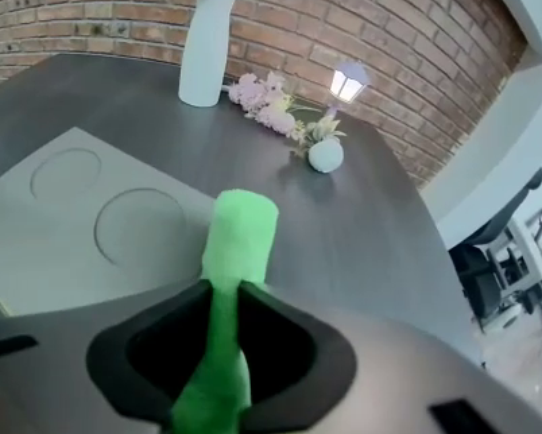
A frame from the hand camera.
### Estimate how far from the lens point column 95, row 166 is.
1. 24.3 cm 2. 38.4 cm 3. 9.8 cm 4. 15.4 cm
4. 15.4 cm

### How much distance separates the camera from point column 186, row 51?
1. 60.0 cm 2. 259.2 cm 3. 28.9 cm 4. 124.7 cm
3. 28.9 cm

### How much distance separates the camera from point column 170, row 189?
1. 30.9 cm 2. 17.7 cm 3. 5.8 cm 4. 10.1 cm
2. 17.7 cm

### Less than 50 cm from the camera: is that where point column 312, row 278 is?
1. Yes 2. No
1. Yes

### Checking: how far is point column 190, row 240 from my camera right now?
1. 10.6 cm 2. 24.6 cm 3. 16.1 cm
3. 16.1 cm

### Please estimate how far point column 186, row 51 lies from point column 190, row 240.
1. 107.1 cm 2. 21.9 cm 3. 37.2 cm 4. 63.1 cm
3. 37.2 cm

